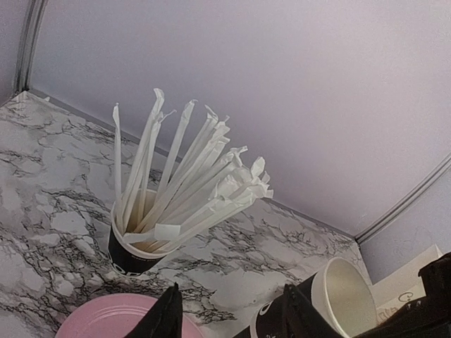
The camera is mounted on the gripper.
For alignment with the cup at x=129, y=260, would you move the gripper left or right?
I'm going with left.

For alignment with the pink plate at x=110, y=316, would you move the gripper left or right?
I'm going with left.

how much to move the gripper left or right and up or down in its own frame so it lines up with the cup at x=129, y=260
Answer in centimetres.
Go 11.5 centimetres left and 10.3 centimetres down.

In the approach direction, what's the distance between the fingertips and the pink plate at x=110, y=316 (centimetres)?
7.2 centimetres forward.

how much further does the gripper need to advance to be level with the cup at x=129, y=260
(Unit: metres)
Around 0.116 metres to go.

